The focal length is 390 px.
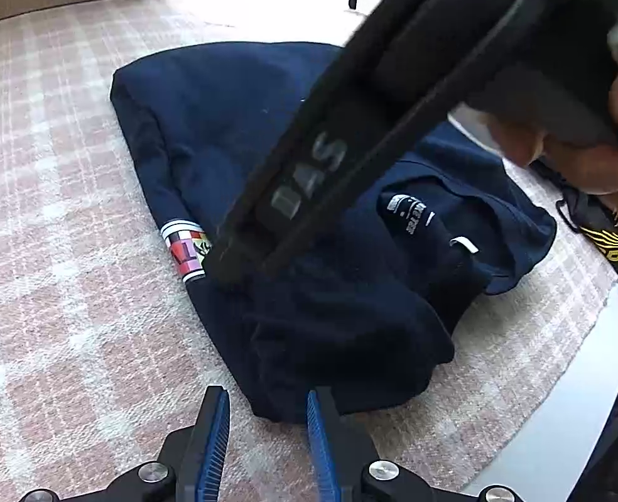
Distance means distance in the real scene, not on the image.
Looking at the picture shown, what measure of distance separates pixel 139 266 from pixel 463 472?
22.6cm

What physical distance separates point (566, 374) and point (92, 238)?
38.1 cm

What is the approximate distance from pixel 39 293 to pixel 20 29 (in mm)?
332

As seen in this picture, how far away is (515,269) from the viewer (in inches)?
10.16

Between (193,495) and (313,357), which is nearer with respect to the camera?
(193,495)

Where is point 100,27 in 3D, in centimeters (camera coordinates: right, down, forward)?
(-20.6, -24.2, 31.1)

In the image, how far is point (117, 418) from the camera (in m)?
0.15

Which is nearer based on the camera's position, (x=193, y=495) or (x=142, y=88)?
(x=193, y=495)

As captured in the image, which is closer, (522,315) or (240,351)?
(240,351)

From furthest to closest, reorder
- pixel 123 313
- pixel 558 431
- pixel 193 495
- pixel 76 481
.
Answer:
pixel 558 431, pixel 123 313, pixel 76 481, pixel 193 495

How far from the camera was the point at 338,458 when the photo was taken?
0.266 ft

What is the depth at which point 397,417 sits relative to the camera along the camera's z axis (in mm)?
200

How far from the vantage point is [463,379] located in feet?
0.76

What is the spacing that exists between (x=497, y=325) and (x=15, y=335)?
1.037 feet

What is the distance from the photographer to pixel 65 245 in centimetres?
18.1

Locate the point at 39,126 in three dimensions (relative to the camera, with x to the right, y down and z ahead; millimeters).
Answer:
(-188, -96, 217)

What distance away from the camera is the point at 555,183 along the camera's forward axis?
45.0cm

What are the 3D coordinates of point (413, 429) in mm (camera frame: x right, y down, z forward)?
(62, 100, 199)

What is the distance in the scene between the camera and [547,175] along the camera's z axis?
452 millimetres

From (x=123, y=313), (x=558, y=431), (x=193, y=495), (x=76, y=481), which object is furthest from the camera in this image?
(x=558, y=431)

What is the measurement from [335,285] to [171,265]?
0.09m

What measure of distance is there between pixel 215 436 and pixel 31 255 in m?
0.16

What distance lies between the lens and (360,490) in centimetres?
7.1
